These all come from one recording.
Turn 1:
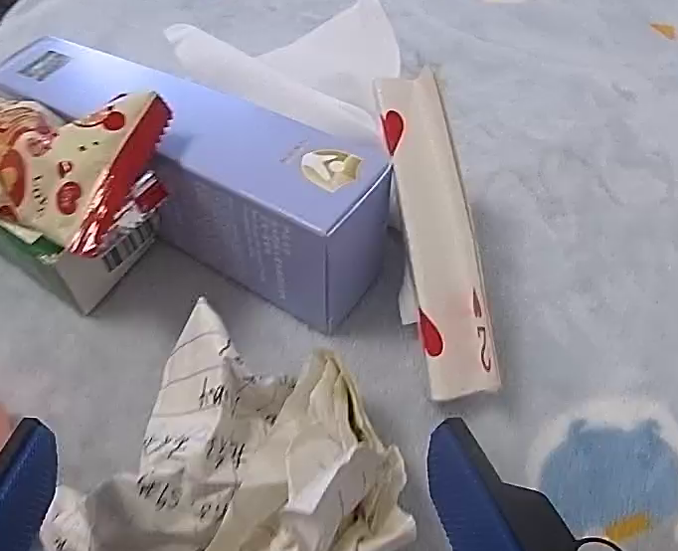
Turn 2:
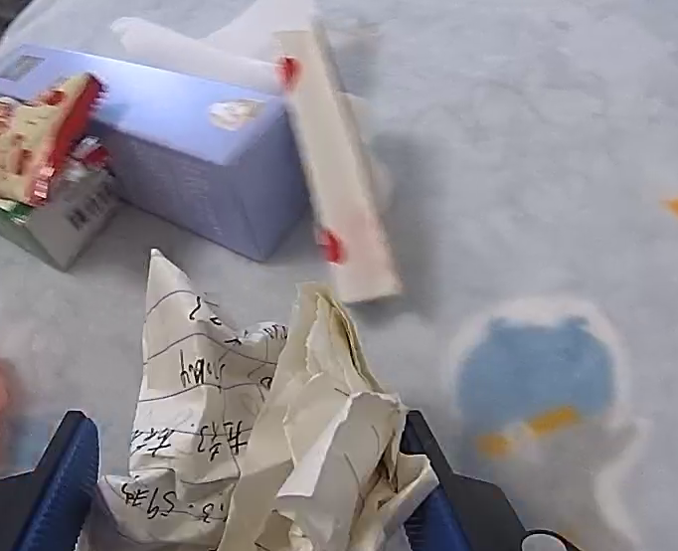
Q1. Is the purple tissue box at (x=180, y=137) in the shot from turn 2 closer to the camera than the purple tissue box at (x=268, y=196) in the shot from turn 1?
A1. No.

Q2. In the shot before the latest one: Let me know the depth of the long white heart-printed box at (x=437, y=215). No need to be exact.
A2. 6 inches.

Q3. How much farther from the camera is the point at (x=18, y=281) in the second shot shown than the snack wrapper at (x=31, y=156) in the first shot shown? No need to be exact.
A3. 3 inches.

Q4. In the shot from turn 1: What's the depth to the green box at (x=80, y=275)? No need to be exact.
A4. 7 inches.

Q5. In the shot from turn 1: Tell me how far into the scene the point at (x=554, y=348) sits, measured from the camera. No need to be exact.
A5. 7 inches.

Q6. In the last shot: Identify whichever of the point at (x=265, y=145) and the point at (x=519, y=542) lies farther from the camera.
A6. The point at (x=265, y=145).

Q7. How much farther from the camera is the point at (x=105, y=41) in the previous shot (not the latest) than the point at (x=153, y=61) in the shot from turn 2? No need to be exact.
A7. 3 inches.

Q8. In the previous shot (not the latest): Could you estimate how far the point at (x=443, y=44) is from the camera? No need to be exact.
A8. 10 inches.

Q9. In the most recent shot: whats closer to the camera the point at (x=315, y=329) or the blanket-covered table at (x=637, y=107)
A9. The point at (x=315, y=329).

